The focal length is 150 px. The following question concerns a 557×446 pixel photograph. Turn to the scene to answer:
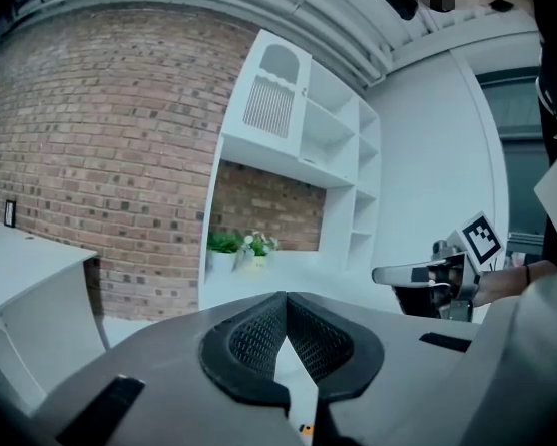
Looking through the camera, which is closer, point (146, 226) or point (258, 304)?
point (258, 304)

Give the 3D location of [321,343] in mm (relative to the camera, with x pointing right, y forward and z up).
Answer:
(23, 70, -67)

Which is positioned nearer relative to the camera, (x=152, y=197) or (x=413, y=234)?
(x=152, y=197)

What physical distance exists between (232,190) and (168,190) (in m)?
0.32

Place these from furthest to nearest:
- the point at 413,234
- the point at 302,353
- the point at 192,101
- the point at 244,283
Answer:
the point at 413,234, the point at 192,101, the point at 244,283, the point at 302,353

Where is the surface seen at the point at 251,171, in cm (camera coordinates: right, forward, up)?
(-14.8, 80.8, 28.3)

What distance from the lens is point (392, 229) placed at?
3.388 feet

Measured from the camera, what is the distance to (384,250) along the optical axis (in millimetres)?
1070

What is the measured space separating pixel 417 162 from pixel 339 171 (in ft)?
2.34

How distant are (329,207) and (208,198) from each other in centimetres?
73.0

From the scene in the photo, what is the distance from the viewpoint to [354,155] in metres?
0.78

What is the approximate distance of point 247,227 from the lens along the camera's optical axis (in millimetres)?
830

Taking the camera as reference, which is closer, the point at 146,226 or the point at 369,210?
the point at 146,226

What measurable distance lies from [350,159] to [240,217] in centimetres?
71.2

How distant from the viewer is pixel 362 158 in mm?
988

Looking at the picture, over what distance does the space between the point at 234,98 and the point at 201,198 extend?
1.569 feet

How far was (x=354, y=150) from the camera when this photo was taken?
0.78m

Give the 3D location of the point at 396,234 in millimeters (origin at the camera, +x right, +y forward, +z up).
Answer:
(912, 999, -92)

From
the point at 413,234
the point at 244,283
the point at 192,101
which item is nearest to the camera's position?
the point at 244,283

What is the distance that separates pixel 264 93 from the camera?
18.98 inches

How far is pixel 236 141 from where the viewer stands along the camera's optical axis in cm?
47.9

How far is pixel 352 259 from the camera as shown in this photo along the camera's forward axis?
3.307 feet

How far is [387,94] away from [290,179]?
145.5cm
